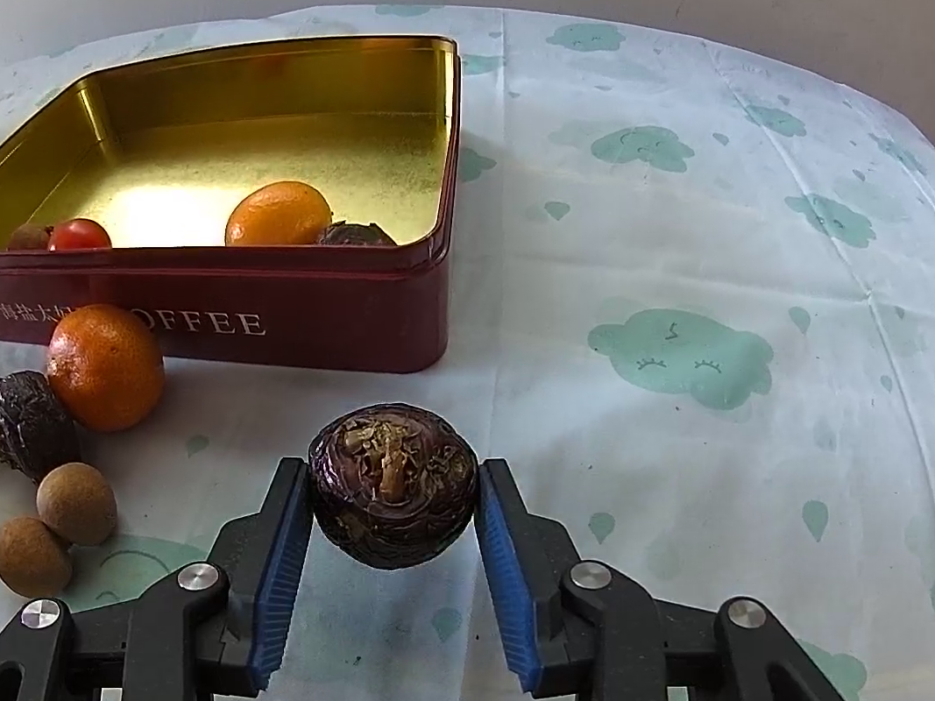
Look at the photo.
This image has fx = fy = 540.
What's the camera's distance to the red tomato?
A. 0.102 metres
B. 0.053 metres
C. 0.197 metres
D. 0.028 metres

C

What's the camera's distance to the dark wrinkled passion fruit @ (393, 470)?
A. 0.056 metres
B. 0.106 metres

B

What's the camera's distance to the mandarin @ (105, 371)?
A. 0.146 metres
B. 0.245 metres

A

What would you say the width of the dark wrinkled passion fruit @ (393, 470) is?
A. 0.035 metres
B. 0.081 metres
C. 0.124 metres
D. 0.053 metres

A

